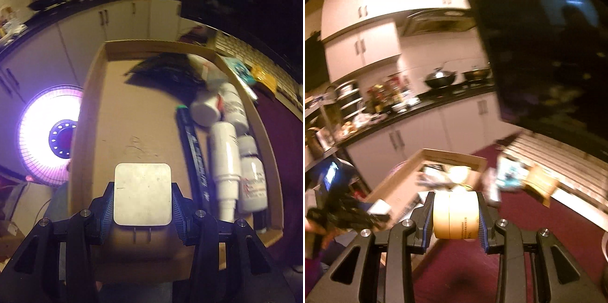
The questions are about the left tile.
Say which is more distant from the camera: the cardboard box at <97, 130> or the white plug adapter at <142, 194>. the cardboard box
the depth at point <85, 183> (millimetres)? 116 mm
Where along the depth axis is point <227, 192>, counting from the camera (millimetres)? 111 mm
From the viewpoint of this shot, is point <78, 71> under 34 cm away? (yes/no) no
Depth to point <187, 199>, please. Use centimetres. 9.3 cm
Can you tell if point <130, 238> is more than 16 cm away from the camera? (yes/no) no
